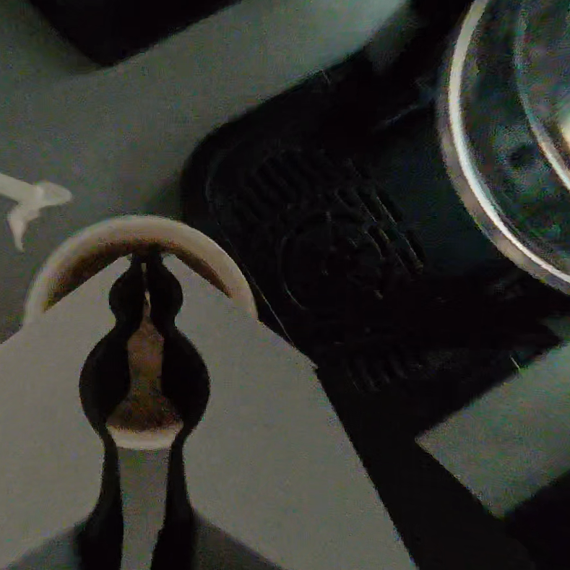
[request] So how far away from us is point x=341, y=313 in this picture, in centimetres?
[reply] 33.6 centimetres
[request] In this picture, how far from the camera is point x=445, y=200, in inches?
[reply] 14.3 inches
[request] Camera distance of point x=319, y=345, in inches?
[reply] 13.0 inches
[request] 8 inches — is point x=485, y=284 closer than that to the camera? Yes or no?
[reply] no
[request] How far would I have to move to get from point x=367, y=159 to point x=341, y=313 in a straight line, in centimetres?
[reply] 9.1 centimetres
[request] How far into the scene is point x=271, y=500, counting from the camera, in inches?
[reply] 2.9 inches
